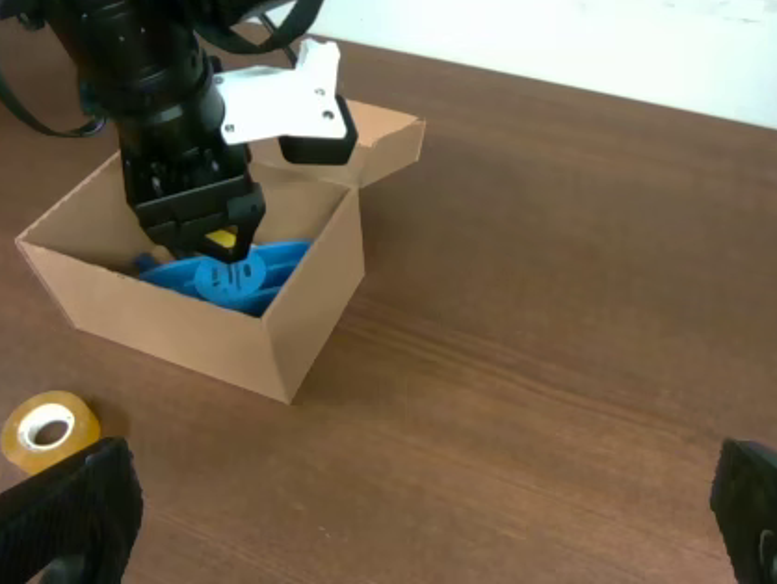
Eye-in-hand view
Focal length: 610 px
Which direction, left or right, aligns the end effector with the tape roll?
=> Left.
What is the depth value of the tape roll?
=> Approx. 41.5cm.
